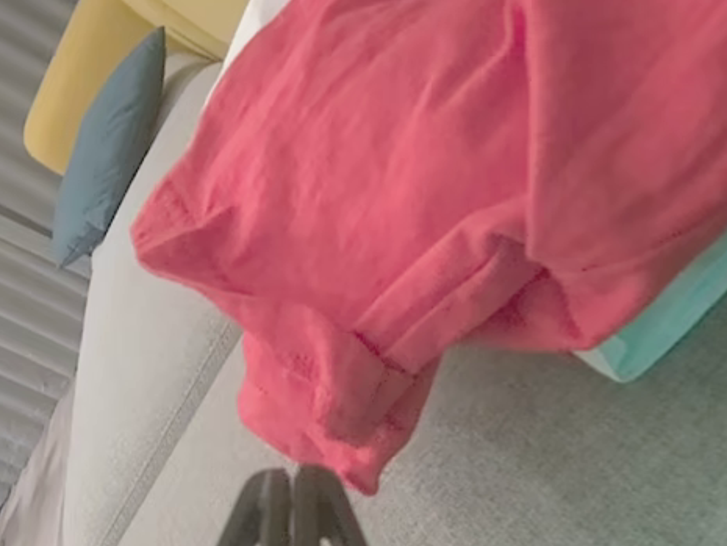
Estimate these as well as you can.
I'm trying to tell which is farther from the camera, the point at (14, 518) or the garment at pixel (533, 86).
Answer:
the point at (14, 518)
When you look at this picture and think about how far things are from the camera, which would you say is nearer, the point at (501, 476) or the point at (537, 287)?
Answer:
the point at (537, 287)
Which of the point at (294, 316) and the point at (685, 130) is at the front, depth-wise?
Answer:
the point at (685, 130)
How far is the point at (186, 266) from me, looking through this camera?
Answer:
206 millimetres
